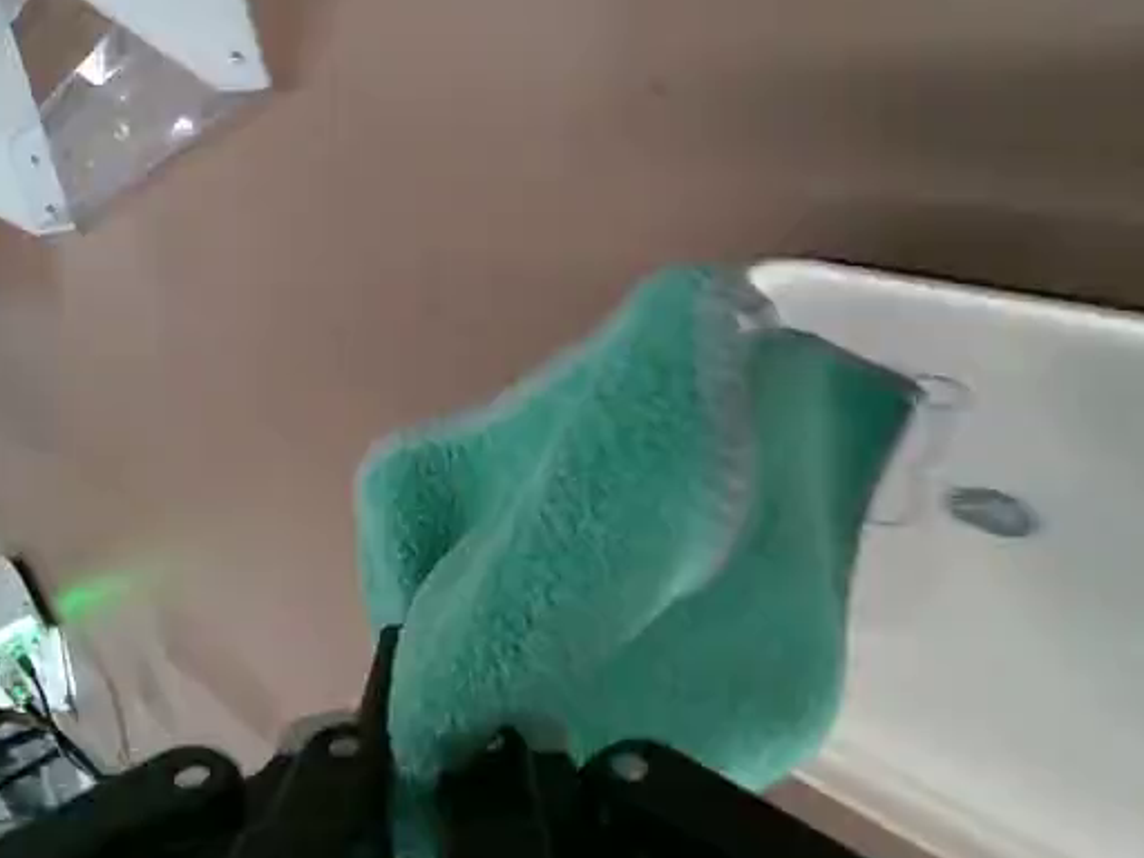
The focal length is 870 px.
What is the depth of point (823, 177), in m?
0.31
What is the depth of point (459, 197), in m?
0.43
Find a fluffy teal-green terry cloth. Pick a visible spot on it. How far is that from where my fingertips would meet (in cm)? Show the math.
Where the fingertips would meet: pixel (442, 662), depth ≈ 15.6 cm
Fluffy teal-green terry cloth: pixel (608, 555), depth ≈ 12.9 cm
Forward = object depth - fingertip depth = 12.9 - 15.6 = -2.7 cm
Right of the fingertips ≈ 2.6 cm
Down from the fingertips ≈ -2.5 cm
Straight-line distance = sqrt(forward^2 + right^2 + down^2) = sqrt((-2.7)^2 + 2.6^2 + (-2.5)^2) = 4.5 cm
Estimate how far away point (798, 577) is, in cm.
13.8
